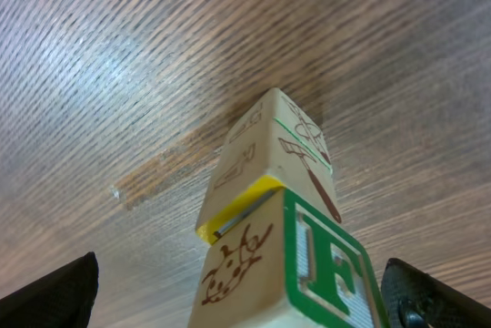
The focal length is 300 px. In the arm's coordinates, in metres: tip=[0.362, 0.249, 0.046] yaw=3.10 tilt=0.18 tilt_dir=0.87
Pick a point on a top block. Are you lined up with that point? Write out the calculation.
Top block: pixel (274, 155)
Where the gripper would land: (253, 172)
Error right in the picture ≈ 0.008 m
Error up in the picture ≈ 0.041 m
Picture right, in the arm's axes = (cos(yaw), sin(yaw)) = (cos(3.10), sin(3.10)) = (-0.999, 0.042)
Picture up, in the arm's axes = (-sin(yaw), cos(yaw)) = (-0.042, -0.999)
Move = error right × picture right + error up × picture up = 0.008 × (-0.999, 0.042) + 0.041 × (-0.042, -0.999) = (-0.010, -0.041) m
Goal = tip + move = (0.362, 0.249) + (-0.010, -0.041) = (0.352, 0.208) m
Length of the move = √((-0.010)² + (-0.041)²) = 0.042 m
Lined up (within 0.02 m)? 0.042 ≥ 0.02, so no
